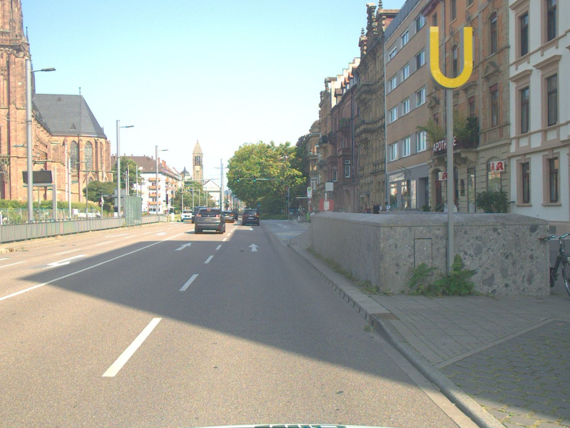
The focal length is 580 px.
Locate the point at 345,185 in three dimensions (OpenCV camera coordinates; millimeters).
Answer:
(7752, -3476, 74035)

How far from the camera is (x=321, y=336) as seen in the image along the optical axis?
7.24 meters

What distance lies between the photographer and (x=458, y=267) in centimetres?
1010

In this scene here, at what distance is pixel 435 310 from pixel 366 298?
1.42 metres

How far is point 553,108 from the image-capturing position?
2658 centimetres

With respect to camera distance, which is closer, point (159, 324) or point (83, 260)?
point (159, 324)

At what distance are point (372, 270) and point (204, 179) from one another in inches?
2726

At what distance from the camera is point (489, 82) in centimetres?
3200

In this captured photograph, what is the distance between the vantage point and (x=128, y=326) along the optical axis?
773 centimetres

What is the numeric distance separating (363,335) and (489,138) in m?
27.4

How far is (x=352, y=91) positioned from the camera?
7231 centimetres

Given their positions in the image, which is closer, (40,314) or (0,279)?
(40,314)

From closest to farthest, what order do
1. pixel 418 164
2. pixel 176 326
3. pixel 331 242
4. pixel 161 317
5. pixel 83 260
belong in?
pixel 176 326, pixel 161 317, pixel 331 242, pixel 83 260, pixel 418 164

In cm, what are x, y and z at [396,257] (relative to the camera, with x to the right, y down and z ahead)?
(196, 72, 1017)

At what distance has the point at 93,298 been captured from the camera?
33.1 feet

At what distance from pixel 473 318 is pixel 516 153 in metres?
23.1

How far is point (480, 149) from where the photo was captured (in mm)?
33143

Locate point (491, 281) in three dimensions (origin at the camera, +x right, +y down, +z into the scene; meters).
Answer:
(3.65, 1.13, 10.27)

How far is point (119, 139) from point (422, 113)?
82.7ft

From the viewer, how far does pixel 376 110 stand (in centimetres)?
6082

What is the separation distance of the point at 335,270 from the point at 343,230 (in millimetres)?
982

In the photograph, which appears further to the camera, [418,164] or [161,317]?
[418,164]

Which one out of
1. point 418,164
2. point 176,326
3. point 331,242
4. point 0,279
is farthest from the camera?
point 418,164
